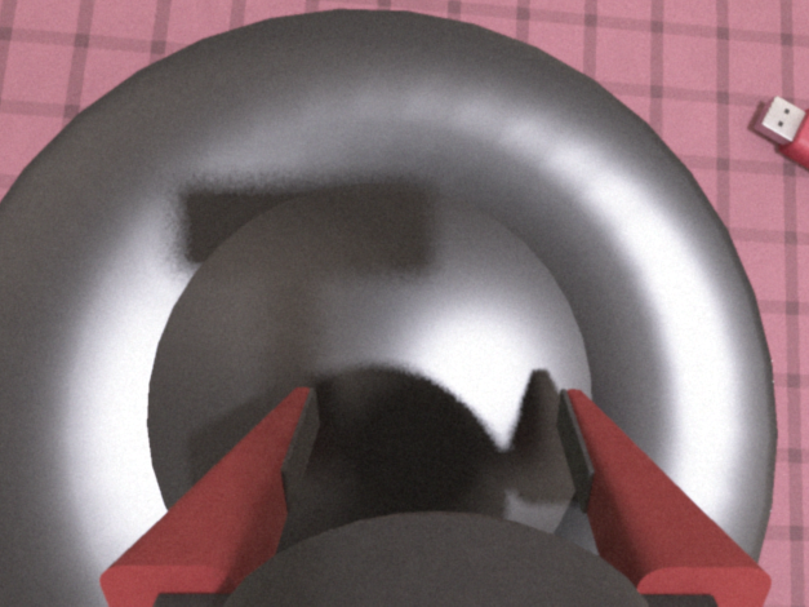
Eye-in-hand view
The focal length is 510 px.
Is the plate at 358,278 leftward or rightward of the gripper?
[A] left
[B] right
[A]

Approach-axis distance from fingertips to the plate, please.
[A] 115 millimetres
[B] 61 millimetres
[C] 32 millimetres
[C]

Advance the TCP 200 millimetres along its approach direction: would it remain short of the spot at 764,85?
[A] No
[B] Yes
[A]

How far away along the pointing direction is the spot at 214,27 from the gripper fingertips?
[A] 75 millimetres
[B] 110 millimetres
[A]

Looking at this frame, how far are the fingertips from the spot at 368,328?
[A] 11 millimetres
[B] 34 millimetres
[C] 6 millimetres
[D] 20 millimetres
[B]

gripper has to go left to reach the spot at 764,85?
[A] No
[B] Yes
[A]

